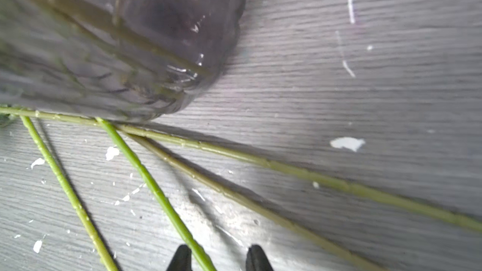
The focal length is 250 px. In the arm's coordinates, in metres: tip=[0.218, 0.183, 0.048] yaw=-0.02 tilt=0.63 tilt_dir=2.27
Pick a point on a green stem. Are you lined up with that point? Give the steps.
Green stem: pixel (331, 247)
Spot straight below the gripper: (252, 217)
Offset right in the image ≈ 0.037 m
Offset up in the image ≈ -0.006 m
Image right, in the arm's axes = (cos(yaw), sin(yaw)) = (cos(-0.02), sin(-0.02)) = (1.000, -0.020)
Image up, in the arm's axes = (-sin(yaw), cos(yaw)) = (0.020, 1.000)
Move = offset right · image right + offset up · image up = 0.037 · (1.000, -0.020) + (-0.006) · (0.020, 1.000) = (0.037, -0.007) m
Target = tip + move = (0.218, 0.183) + (0.037, -0.007) = (0.255, 0.176) m
Length of the move = √(0.037² + (-0.007)²) = 0.038 m
Lined up (within 0.02 m)? 0.038 ≥ 0.02, so no
